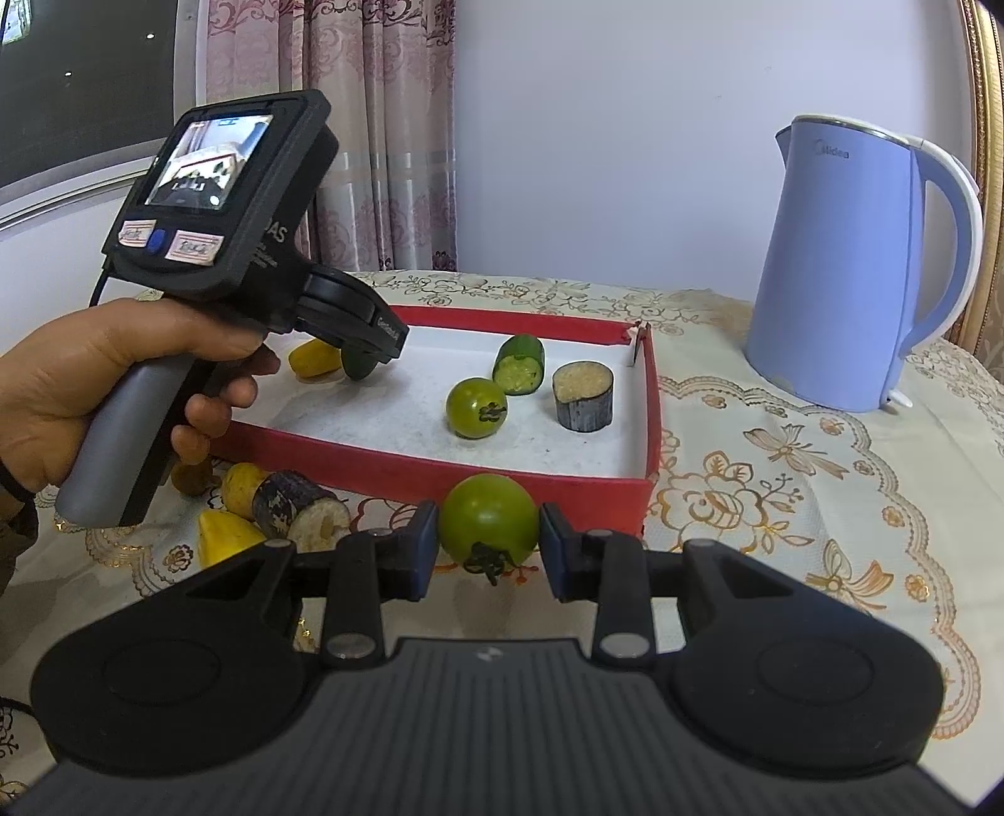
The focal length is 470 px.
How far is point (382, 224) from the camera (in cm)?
101.5
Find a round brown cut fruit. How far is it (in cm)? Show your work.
Location: (583, 386)
Opposite edges: (582, 361), (582, 432)
Apparent size = 432 - 361 = 71 px
True size ≈ 4.2 cm
Depth = focal length · true size / apparent size = 470 · 4.2 / 71 = 27.8 cm
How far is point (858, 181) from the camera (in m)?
0.23
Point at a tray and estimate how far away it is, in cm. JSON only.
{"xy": [378, 434], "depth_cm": 27.6}
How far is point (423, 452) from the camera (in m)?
0.26
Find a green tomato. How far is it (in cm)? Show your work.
Location: (475, 403)
Opposite edges: (445, 408), (506, 408)
Apparent size = 506 - 445 = 61 px
True size ≈ 3.5 cm
Depth = focal length · true size / apparent size = 470 · 3.5 / 61 = 27.0 cm
